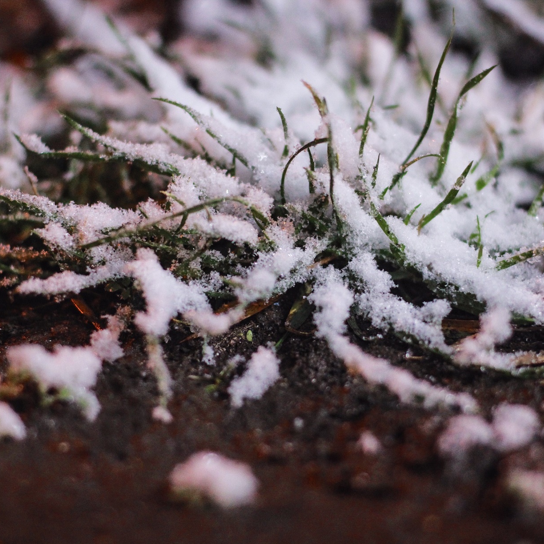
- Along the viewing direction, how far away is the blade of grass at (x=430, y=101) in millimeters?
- 133 millimeters
